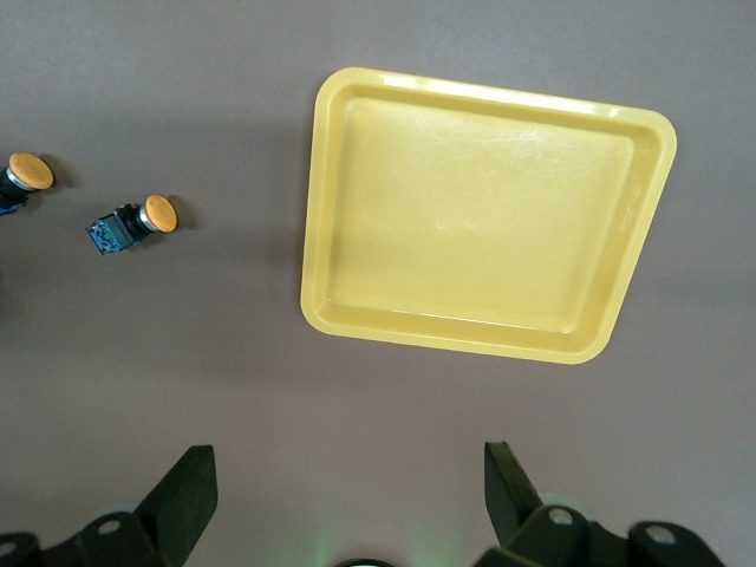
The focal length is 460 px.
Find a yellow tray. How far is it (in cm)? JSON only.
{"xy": [471, 238], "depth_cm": 47.5}
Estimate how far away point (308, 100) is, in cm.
43.1
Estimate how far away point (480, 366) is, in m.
0.53
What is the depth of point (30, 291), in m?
0.51
